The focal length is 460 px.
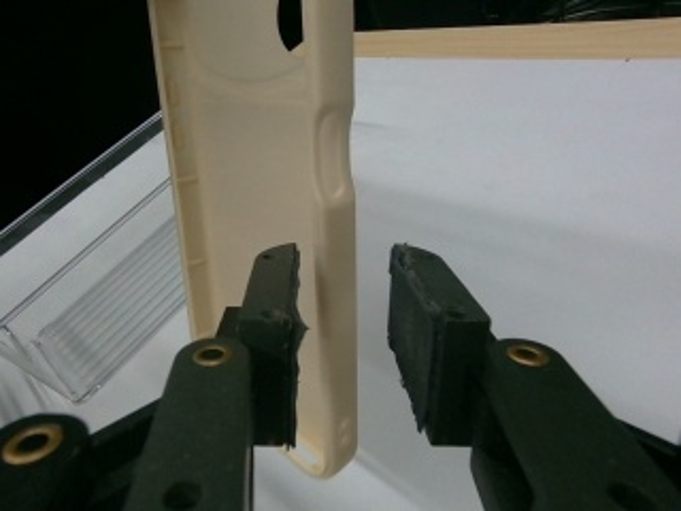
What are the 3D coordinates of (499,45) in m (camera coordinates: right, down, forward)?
(0.144, -0.192, 0.434)

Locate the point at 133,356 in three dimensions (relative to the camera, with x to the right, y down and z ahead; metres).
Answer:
(-0.127, 0.062, 0.273)

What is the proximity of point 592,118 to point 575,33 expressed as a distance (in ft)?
0.539

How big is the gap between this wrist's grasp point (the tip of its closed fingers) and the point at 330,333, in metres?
0.014

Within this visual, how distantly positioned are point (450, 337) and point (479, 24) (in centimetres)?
170.4

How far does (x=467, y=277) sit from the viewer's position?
0.238 meters

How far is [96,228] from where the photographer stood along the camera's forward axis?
39.4 cm

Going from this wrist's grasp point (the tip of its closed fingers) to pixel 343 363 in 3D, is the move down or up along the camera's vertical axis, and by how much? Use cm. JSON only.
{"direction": "down", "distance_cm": 2.2}

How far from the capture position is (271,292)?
0.270 feet

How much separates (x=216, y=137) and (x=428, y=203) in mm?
161

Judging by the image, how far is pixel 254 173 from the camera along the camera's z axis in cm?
14.8

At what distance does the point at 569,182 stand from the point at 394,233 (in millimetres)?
98

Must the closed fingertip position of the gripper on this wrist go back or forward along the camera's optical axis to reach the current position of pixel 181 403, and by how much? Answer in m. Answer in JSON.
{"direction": "back", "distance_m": 0.053}

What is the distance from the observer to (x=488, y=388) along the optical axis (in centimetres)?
6.7

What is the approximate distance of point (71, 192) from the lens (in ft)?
1.095

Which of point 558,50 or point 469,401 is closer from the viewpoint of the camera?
point 469,401

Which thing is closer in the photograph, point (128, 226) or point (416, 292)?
point (416, 292)

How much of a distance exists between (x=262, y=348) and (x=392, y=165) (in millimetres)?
268

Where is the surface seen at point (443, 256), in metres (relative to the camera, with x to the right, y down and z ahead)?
(0.055, 0.001, 0.252)

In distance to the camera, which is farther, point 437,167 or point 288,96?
point 437,167

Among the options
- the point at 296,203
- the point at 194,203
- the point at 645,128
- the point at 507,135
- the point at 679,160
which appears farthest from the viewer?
the point at 507,135

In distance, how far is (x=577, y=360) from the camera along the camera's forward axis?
0.634 ft

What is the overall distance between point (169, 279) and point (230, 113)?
198 mm

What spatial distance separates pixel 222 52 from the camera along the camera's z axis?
142mm

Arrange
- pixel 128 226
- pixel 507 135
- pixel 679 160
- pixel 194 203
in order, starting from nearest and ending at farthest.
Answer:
pixel 194 203 < pixel 679 160 < pixel 507 135 < pixel 128 226

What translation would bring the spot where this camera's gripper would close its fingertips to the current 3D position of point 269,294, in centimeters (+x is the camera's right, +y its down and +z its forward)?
(-1.3, 0.1, -3.1)

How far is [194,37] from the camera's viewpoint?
147mm
